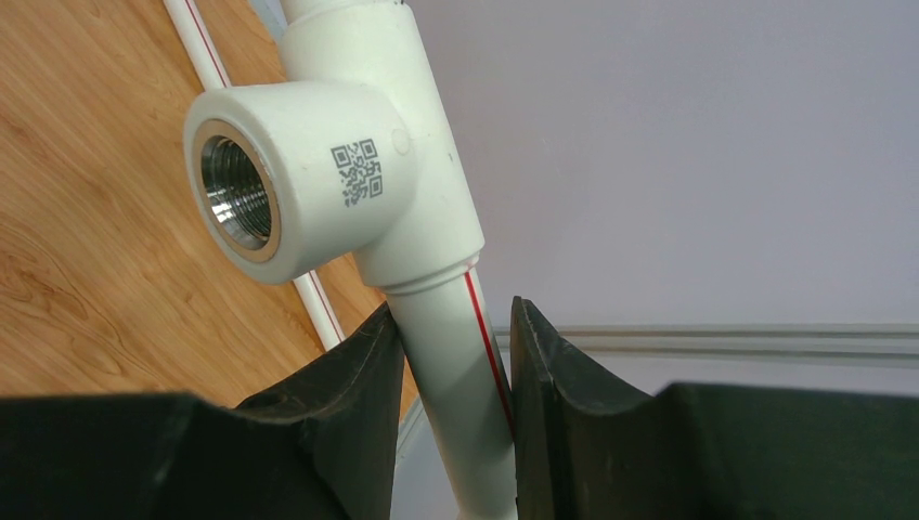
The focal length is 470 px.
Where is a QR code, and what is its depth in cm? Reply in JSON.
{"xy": [356, 156], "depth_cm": 9.3}
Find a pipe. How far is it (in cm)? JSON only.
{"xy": [211, 70], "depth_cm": 44.6}
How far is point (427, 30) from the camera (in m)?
0.476
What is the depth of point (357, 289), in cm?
58.0
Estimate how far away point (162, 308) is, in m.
0.411
